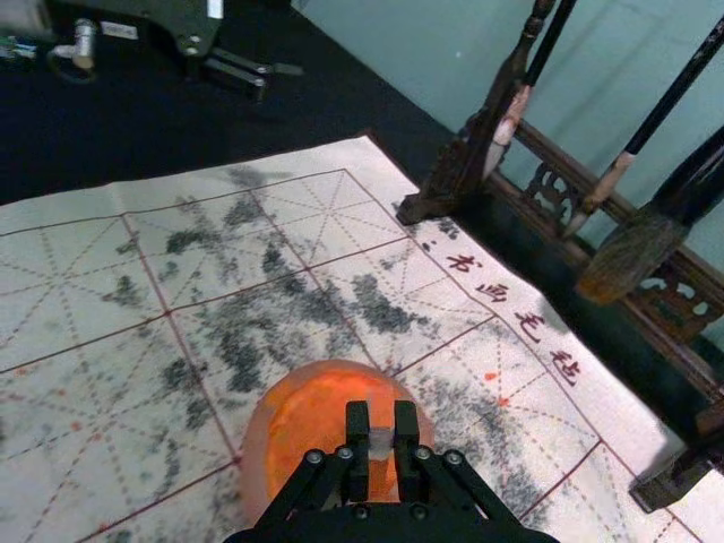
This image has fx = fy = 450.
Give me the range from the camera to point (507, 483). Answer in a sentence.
It's 241 millimetres away.

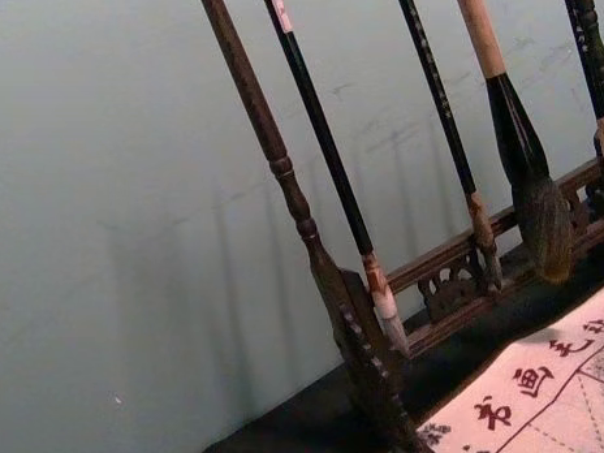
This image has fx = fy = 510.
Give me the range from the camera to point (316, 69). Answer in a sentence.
It's 392 millimetres away.

